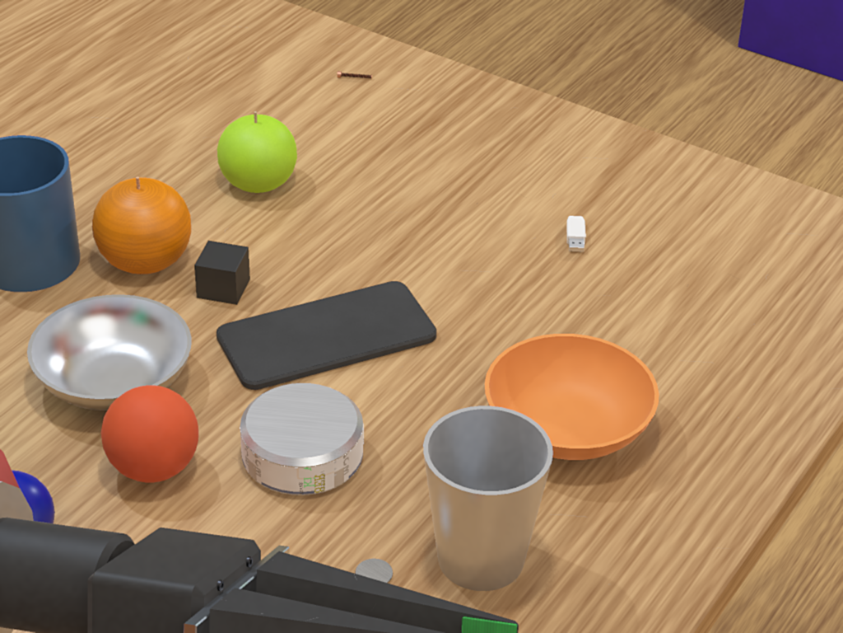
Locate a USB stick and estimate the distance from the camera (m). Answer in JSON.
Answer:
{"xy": [575, 233], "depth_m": 1.460}

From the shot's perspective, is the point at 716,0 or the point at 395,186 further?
the point at 716,0

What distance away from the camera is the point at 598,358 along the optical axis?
1316 mm

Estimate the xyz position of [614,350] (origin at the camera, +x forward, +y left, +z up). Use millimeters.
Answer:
(1309, -141, -25)

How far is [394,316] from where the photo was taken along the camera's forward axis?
54.05 inches

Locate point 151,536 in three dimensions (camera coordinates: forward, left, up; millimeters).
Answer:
(846, 127, -104)

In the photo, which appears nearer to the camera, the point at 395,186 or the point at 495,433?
the point at 495,433

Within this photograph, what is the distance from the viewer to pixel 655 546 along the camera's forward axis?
3.946 feet

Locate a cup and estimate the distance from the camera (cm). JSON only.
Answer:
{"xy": [479, 519], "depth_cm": 111.4}

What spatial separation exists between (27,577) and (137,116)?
0.836 m

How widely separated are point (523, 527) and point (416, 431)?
0.571 feet

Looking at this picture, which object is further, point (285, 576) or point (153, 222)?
point (153, 222)

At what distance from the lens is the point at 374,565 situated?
1181mm

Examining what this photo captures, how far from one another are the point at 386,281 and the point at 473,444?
11.04 inches

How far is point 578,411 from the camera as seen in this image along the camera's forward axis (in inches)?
51.16

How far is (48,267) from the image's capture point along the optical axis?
1393 mm

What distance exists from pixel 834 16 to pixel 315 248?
6.116ft

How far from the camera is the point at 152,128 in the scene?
1.583 m

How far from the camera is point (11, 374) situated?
4.341ft
